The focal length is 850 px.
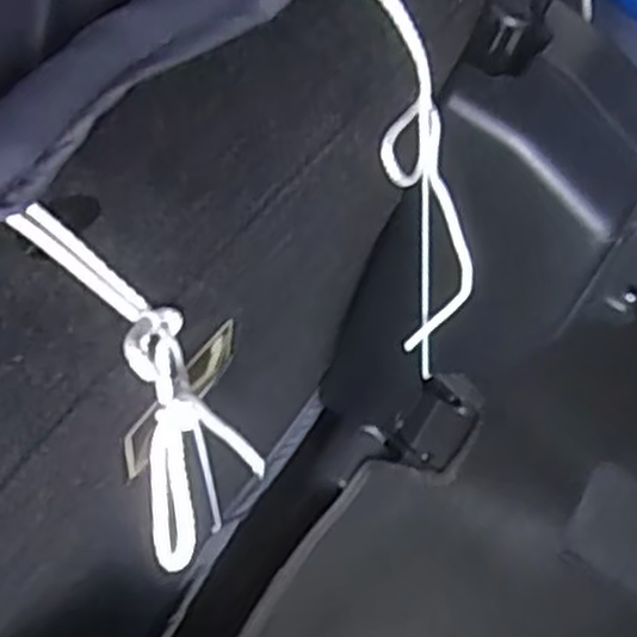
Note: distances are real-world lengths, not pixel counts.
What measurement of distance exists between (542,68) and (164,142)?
0.191m

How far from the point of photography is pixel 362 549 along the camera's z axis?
0.691m

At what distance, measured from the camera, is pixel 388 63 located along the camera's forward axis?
1.045 ft

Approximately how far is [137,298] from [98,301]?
0.011 meters

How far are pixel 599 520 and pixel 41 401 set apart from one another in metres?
0.567

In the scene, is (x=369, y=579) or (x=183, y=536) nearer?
(x=183, y=536)

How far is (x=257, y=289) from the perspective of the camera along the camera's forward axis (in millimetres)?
320

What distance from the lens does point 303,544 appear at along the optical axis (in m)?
0.692

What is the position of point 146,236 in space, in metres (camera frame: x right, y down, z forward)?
(-0.049, -0.025, 0.261)

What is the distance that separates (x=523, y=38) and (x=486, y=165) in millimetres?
60

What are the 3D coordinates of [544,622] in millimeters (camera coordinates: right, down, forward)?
(179, 236, 669)

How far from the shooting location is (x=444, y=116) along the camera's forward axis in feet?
1.201

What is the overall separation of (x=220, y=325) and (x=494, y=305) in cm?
19.1

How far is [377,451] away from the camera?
71.1 cm

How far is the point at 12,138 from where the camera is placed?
0.249 metres

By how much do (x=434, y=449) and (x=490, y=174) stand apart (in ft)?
1.348

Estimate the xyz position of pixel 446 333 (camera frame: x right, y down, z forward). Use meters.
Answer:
(0.076, 0.008, 0.491)

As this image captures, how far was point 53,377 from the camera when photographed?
9.59 inches

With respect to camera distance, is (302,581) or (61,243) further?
(302,581)

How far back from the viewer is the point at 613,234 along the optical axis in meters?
0.378
